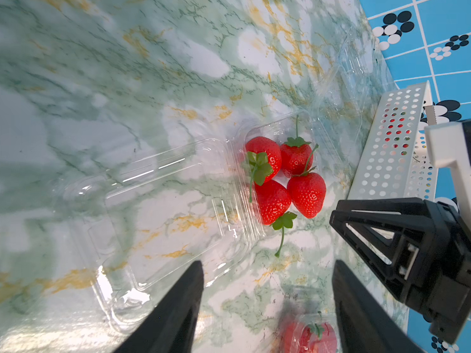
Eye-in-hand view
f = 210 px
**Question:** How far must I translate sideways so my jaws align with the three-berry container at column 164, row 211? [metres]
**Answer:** left by 0.075

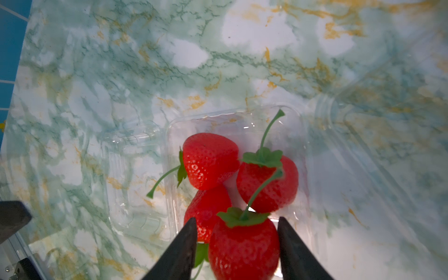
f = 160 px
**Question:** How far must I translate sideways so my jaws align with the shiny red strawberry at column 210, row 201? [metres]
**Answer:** left by 0.016

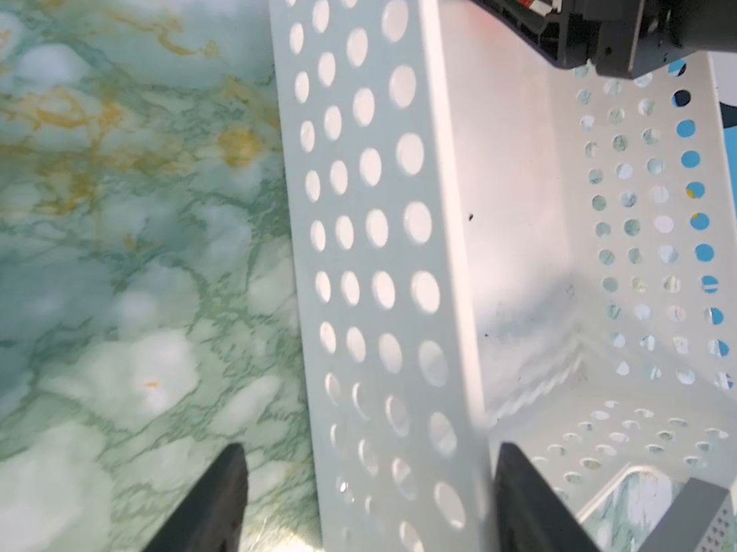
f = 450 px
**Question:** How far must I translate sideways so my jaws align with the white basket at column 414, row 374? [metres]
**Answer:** right by 0.012

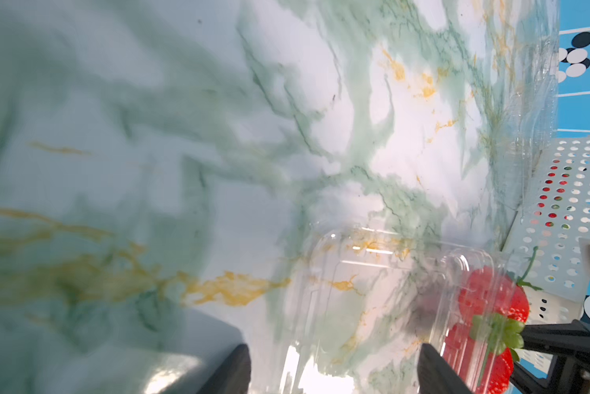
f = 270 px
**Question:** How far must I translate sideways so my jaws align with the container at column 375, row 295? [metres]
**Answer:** right by 0.027

